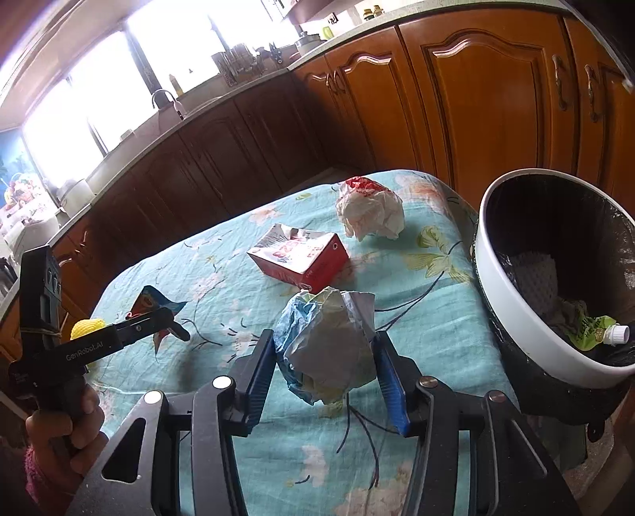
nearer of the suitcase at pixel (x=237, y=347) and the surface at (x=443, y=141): suitcase not visible
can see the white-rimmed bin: yes
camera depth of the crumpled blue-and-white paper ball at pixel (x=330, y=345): 9 cm
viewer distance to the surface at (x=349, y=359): 9 cm
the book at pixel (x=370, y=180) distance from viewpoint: not visible
